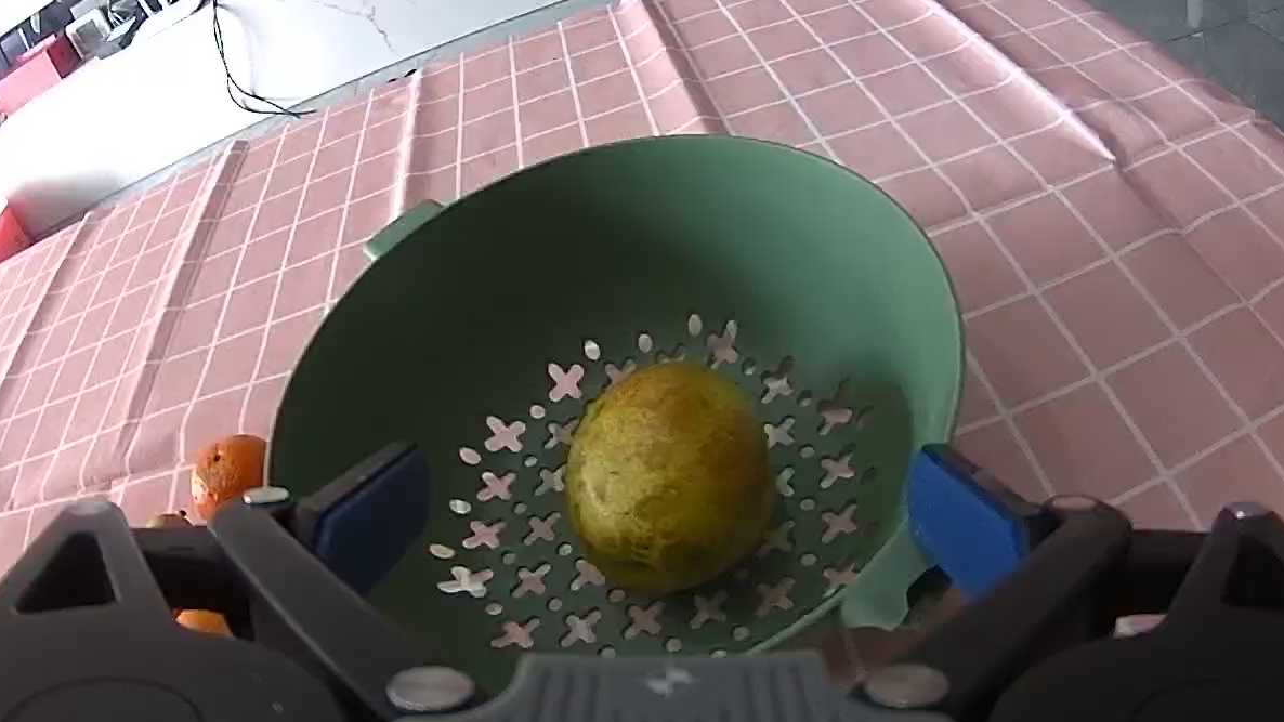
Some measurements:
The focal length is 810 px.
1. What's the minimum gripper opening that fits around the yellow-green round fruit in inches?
2.2
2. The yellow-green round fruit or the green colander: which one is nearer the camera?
yellow-green round fruit
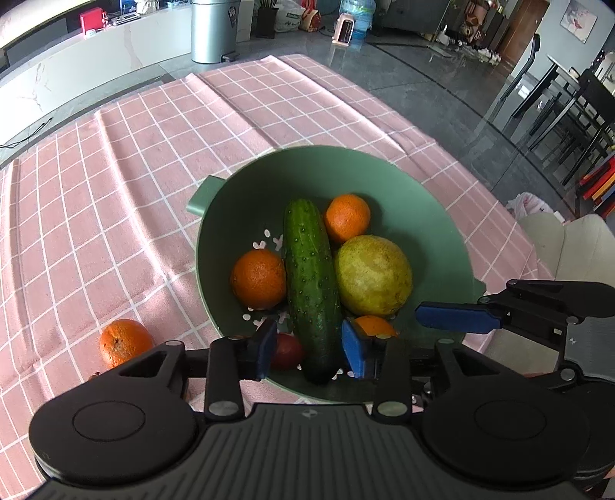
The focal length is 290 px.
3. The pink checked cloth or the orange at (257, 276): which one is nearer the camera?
orange
